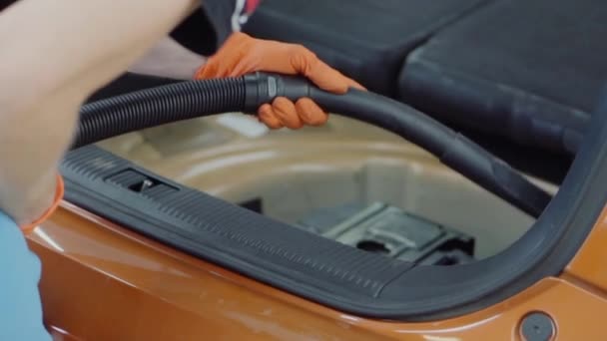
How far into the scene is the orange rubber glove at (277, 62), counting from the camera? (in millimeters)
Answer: In camera coordinates, the orange rubber glove at (277, 62) has a depth of 1915 millimeters.
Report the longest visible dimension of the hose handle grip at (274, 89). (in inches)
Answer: The longest measurement of the hose handle grip at (274, 89) is around 3.3 inches.
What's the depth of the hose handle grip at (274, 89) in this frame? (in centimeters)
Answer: The hose handle grip at (274, 89) is at a depth of 191.1 centimeters.
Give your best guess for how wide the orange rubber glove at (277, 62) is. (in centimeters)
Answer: The real width of the orange rubber glove at (277, 62) is roughly 10.1 centimeters.
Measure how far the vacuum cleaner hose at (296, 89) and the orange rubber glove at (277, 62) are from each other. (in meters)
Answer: As the crow flies, the vacuum cleaner hose at (296, 89) to the orange rubber glove at (277, 62) is 0.041 meters.
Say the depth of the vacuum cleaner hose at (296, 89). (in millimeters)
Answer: Looking through the camera, the vacuum cleaner hose at (296, 89) is about 1920 millimeters away.
